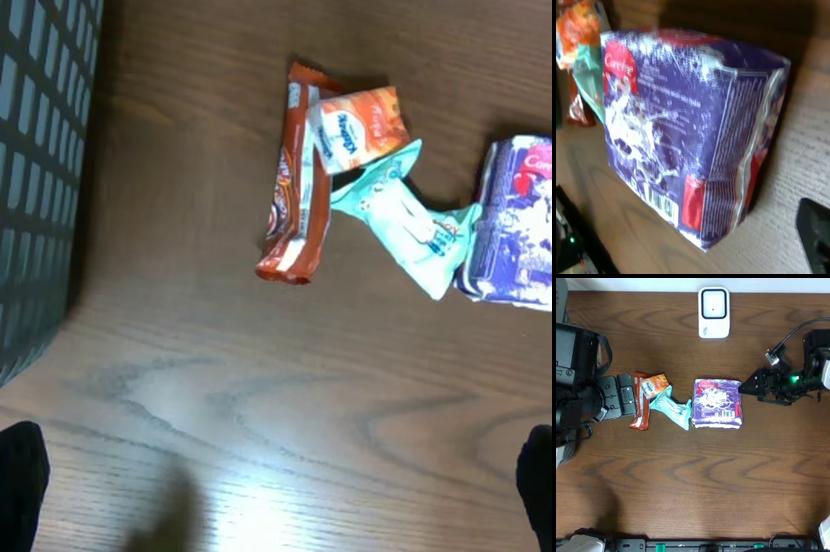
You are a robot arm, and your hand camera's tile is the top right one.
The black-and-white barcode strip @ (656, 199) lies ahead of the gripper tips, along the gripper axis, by 6 centimetres.
